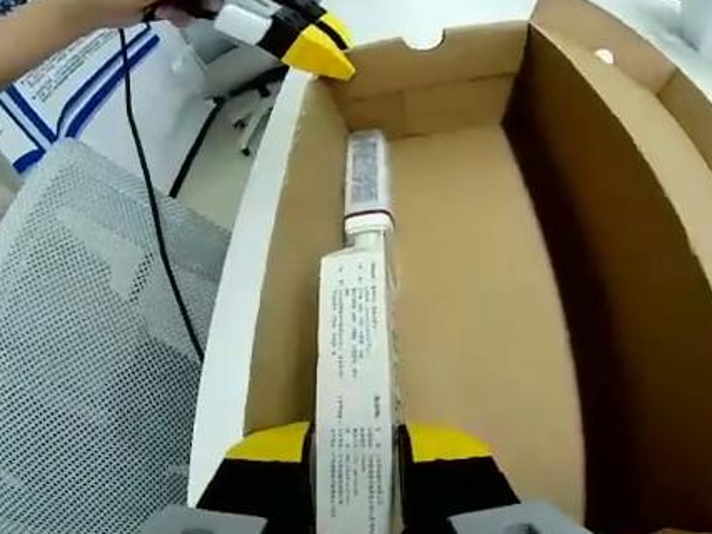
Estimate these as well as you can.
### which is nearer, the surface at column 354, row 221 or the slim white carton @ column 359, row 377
slim white carton @ column 359, row 377

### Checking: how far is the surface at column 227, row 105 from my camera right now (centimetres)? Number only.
206.5

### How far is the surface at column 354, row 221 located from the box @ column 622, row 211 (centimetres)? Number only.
14.4

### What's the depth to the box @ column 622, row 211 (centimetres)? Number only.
12.2

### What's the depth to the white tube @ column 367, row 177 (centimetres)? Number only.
21.6

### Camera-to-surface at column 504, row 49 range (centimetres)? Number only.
19.2

